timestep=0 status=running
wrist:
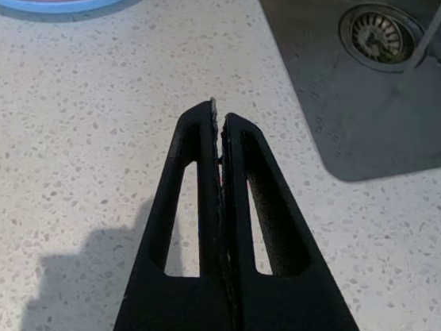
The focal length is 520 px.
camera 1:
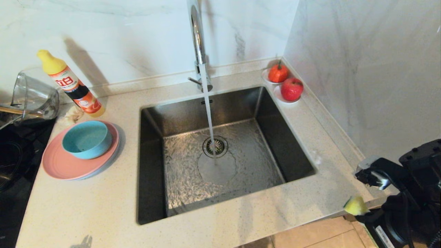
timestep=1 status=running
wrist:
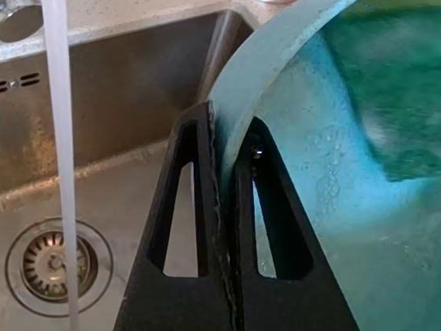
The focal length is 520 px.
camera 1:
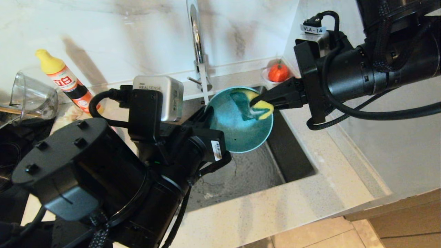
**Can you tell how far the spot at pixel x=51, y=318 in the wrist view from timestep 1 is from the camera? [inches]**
~20.5 inches

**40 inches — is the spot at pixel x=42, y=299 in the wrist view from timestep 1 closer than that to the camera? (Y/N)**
Y

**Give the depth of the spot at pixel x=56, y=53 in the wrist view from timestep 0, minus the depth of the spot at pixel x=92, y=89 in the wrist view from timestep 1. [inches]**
-8.3 inches

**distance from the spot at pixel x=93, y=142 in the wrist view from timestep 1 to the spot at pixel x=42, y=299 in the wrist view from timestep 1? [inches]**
~7.0 inches

